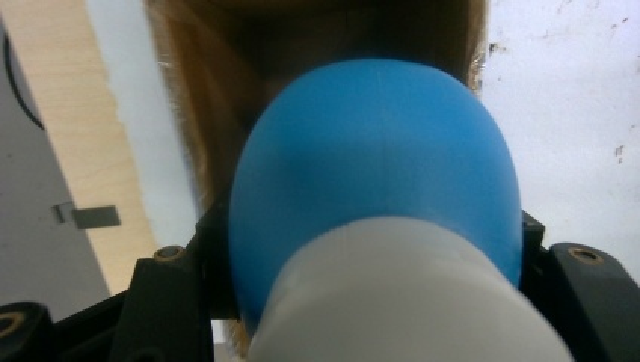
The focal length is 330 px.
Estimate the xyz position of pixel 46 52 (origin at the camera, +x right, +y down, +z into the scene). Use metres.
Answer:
(-0.230, -0.109, 0.273)

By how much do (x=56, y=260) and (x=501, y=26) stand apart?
141.8 cm

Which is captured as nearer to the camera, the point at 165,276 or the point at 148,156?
the point at 165,276

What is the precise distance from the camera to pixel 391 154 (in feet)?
0.237

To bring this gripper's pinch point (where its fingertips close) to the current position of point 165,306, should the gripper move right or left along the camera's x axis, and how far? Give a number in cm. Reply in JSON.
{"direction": "left", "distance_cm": 4.1}

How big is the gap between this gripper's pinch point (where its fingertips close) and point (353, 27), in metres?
0.181

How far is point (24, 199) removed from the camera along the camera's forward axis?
105.6 cm

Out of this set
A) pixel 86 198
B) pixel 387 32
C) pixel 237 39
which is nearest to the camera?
pixel 237 39

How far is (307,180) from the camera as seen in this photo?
0.075 metres

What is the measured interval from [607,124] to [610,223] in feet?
0.307

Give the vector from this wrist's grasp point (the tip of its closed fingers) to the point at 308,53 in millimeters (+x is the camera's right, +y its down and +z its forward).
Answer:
(-19, -106, 139)

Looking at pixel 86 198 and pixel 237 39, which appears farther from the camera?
pixel 86 198

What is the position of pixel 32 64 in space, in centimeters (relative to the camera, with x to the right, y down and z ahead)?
(-24.4, -10.0, 27.6)

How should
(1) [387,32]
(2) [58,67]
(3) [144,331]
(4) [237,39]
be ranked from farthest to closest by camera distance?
(2) [58,67]
(1) [387,32]
(4) [237,39]
(3) [144,331]

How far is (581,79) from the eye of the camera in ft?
0.843

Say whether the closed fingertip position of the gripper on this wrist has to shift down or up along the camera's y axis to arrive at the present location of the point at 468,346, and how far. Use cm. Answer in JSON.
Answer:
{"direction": "down", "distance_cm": 1.6}

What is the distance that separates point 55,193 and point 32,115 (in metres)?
0.250

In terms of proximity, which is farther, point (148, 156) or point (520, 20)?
point (148, 156)

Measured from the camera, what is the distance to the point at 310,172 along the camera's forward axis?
74 mm

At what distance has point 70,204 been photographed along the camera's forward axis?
329 millimetres

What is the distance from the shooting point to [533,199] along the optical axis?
289 mm

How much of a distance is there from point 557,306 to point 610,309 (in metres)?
0.011

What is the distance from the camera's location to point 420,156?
73 millimetres

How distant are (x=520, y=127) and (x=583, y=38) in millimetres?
77

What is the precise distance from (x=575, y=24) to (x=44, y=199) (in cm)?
136.8

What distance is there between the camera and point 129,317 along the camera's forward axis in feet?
0.207

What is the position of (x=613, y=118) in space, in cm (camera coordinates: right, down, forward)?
(24.0, -5.2, 26.6)
